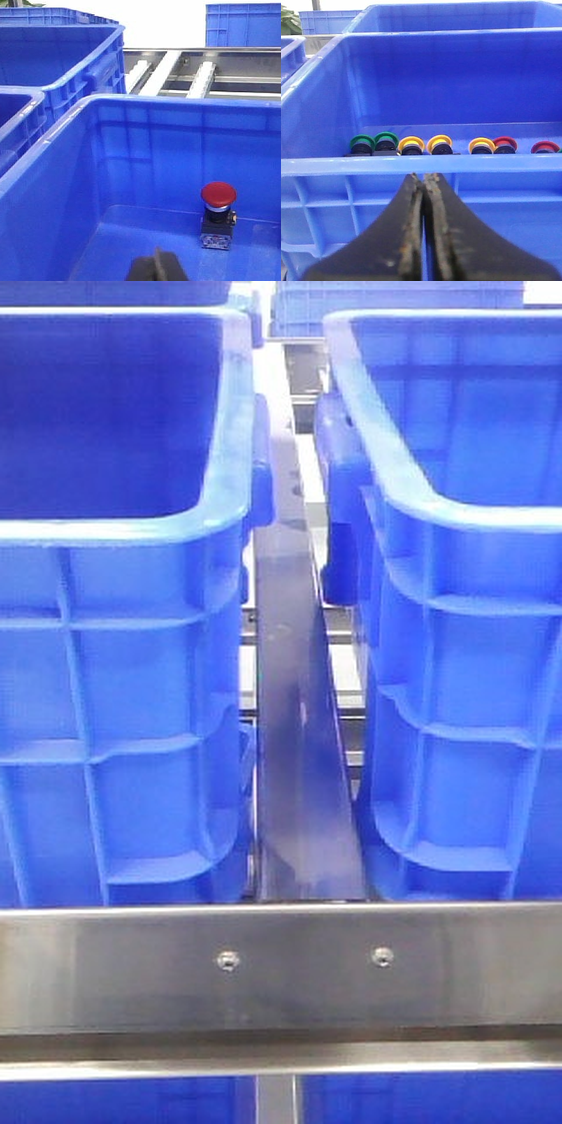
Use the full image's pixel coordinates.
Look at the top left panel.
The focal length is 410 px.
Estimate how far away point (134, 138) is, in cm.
46.7
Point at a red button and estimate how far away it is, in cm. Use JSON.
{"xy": [220, 195], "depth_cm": 42.1}
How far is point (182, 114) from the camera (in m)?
0.435
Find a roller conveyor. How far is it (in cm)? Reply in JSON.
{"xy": [257, 69], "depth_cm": 88.9}
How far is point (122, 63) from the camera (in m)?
0.705
